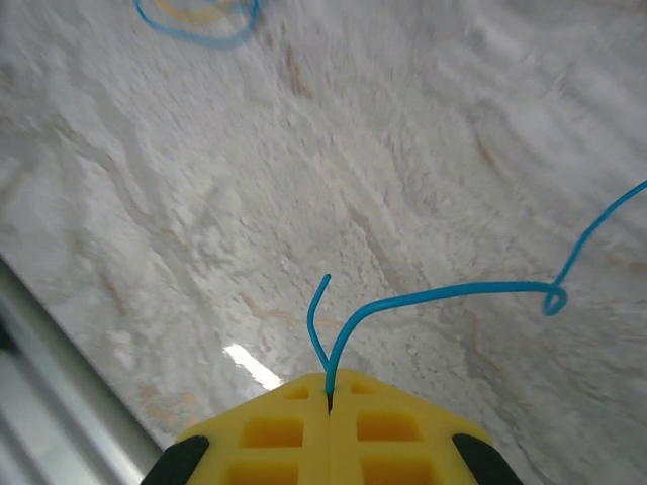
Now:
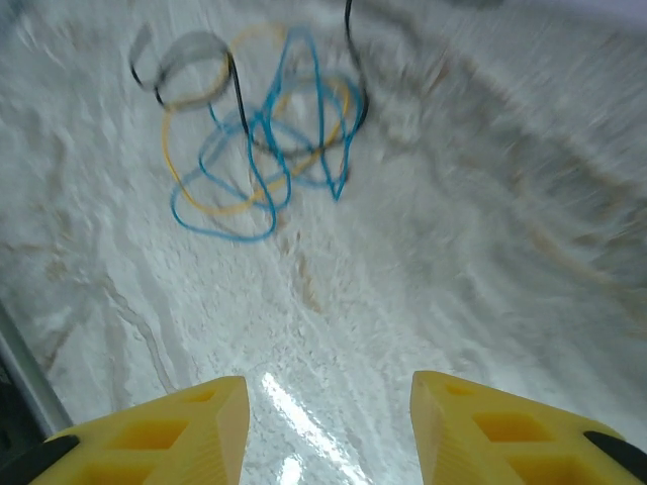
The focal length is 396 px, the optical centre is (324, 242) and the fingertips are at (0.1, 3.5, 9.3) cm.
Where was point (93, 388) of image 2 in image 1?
[46, 237]
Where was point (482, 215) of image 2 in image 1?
out of view
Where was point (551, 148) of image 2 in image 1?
out of view
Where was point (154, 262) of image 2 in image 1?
[115, 90]
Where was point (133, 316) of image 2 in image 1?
[92, 151]
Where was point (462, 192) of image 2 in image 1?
out of view
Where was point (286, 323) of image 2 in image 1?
[273, 118]
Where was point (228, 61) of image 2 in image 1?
out of view
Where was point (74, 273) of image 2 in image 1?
[19, 122]
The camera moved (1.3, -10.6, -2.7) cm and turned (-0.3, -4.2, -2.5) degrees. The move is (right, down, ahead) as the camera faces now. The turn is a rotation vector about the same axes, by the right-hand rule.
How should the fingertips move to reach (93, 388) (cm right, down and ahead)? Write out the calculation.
In image 1: (46, 237)
Lens distortion: small
With the camera's turn undone = (46, 237) rotated by (0.3, 4.2, 2.5) degrees = (88, 224)
Shift in y = 224 - 388 = -164 px
Pixels from centre = 224 - 242 = -18 px
Depth = (focal length * move down - pixels from centre * move ahead) / shift = (396 * (-10.6) - (-18) * (-2.7)) / (-164) = (-4197.6 - 48.6) / (-164) = -4246.2 / (-164) = 25.9 cm
Right of the camera ~ -15.3 cm
Down from the camera ~ 9.6 cm
From the fingertips = (right, down, depth) - fingertips = (-15.3, 9.6, 25.9) - (0.1, 3.5, 9.3) = (-15.4, 6.1, 16.6) cm
Between the fingers? no
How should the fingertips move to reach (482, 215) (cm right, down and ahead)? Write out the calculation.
In image 1: out of view, so can't triangulate
Depth ~ 19.0 cm
Right of the camera = (x - centre x) * depth / focal length = (482 - 324) * 19.0 / 396 = 7.6 cm
Down from the camera = (y - centre y) * depth / focal length = (215 - 242) * 19.0 / 396 = -1.3 cm
From the fingertips = (right, down, depth) - fingertips = (7.6, -1.3, 19.0) - (0.1, 3.5, 9.3) = (7.5, -4.8, 9.7) cm
Between the fingers? no
